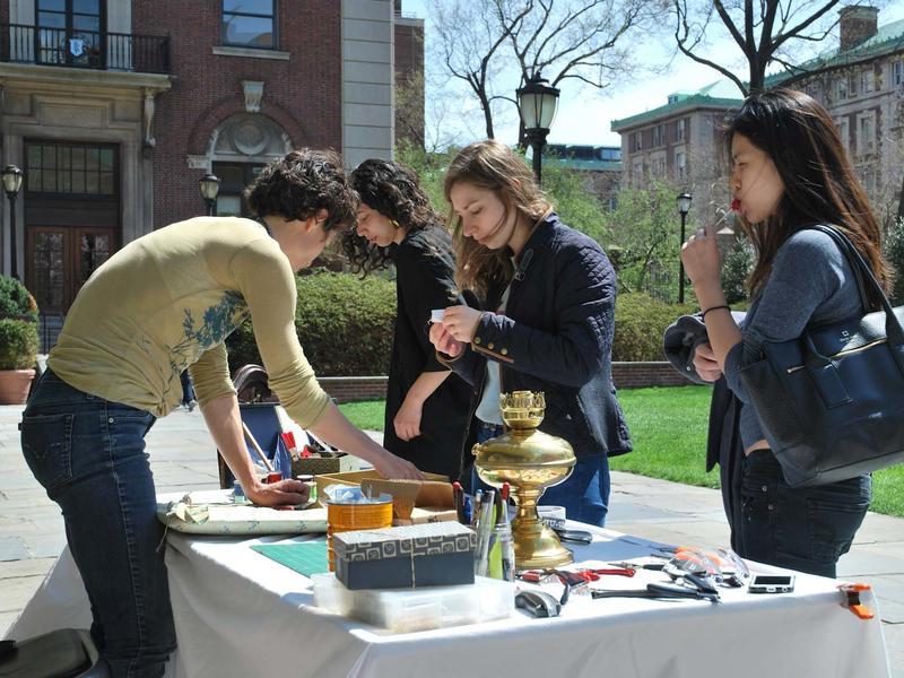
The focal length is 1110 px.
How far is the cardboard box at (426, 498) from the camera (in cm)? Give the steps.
Opposite edges: (315, 485), (452, 492)
Real size ≈ 39.0 cm
Size in the image = √((452 − 315)² + (492 − 485)²) = 137 px
Distance from the camera = focal length × real size / size in the image = 1110 × 39.0 / 137 = 316.0 cm
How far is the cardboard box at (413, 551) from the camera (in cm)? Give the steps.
Opposite edges: (334, 563), (475, 551)
Real size ≈ 26.3 cm
Size in the image = √((475 − 334)² + (563 − 551)²) = 142 px
Distance from the camera = focal length × real size / size in the image = 1110 × 26.3 / 142 = 205.6 cm
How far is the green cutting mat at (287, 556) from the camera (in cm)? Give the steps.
Opposite edges: (251, 548), (326, 544)
Real size ≈ 17.6 cm
Size in the image = √((326 − 251)² + (548 − 544)²) = 75 px
Distance from the camera = focal length × real size / size in the image = 1110 × 17.6 / 75 = 260.5 cm
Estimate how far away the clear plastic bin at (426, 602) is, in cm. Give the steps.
Opposite edges: (314, 602), (515, 607)
Real size ≈ 36.5 cm
Size in the image = √((515 − 314)² + (607 − 602)²) = 201 px
Distance from the camera = focal length × real size / size in the image = 1110 × 36.5 / 201 = 201.6 cm
